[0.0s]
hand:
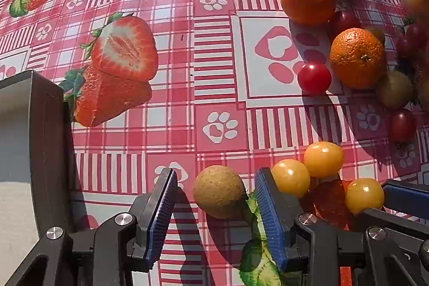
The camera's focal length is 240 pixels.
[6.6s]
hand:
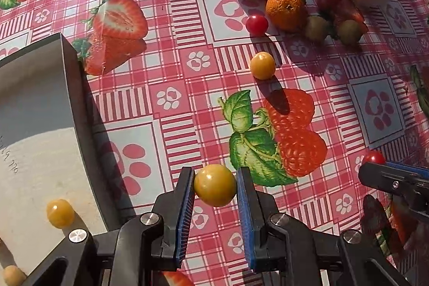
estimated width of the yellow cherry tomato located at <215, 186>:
2.2 cm.
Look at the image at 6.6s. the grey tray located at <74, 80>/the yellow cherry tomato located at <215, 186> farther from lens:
The grey tray.
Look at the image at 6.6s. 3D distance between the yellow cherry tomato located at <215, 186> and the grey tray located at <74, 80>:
13.6 cm.
